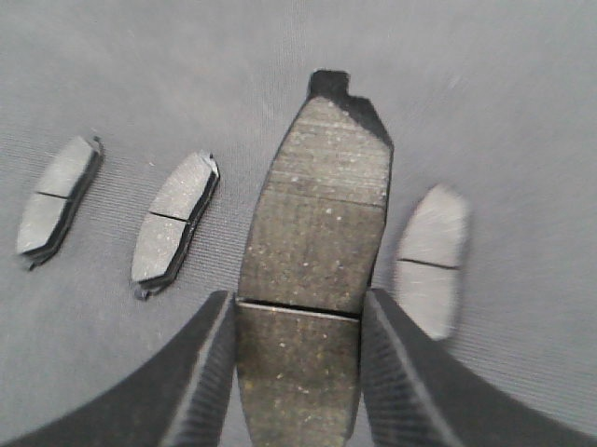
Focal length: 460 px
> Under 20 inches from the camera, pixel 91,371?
yep
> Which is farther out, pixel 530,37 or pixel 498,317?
That would be pixel 530,37.
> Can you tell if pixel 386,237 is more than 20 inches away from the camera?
nope
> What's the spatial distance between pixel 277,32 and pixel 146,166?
approx 6.2 inches
